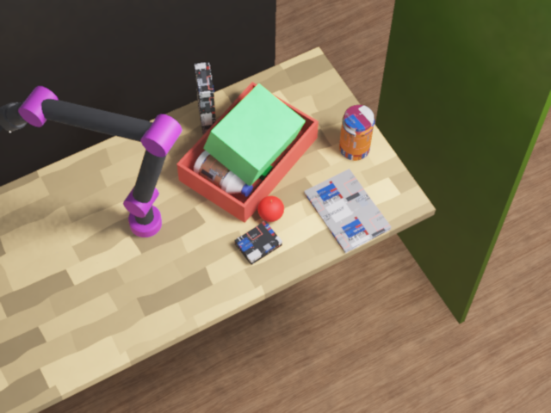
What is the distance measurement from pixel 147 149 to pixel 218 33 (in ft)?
2.971

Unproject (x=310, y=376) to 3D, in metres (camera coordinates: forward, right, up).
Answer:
(3.401, 0.108, -0.528)

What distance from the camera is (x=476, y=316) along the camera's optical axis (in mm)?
3509

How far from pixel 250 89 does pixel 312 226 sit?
389 mm

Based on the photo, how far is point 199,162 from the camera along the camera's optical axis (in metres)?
2.611

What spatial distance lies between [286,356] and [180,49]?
3.421 feet

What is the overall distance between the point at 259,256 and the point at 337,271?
107.4 centimetres

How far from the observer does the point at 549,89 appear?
2393 mm

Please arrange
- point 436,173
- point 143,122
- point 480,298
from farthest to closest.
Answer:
point 480,298, point 436,173, point 143,122

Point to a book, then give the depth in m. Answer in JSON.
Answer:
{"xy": [347, 210], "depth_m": 2.612}

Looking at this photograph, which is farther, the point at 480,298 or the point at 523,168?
the point at 480,298

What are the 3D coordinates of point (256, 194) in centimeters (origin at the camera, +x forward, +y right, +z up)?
(256.1, -4.5, 2.7)

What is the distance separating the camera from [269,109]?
259.0 cm

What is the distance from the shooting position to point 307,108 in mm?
2770

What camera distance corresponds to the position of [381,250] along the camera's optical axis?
3622 mm

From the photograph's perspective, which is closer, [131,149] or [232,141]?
[232,141]

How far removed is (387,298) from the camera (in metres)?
3.535

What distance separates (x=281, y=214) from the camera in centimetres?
257.6
